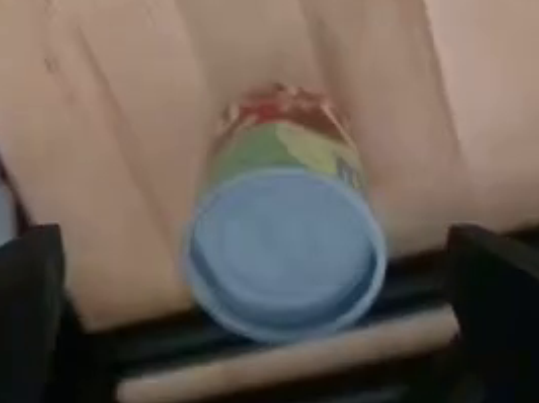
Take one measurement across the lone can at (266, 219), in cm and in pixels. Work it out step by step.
Real size ≈ 6.4 cm
Endpoints: (182, 245), (364, 189)
Apparent size = sqrt((364 - 182)^2 + (245 - 189)^2) = 190 px
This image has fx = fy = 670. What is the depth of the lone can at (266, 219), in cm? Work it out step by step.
Distance = focal length * real size / apparent size = 670 * 6.4 / 190 = 22.6 cm
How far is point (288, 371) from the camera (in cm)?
34.4
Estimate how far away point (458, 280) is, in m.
0.104
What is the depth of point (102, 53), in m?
0.298
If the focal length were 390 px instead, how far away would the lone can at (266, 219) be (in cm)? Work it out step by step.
Distance = focal length * real size / apparent size = 390 * 6.4 / 190 = 13.1 cm
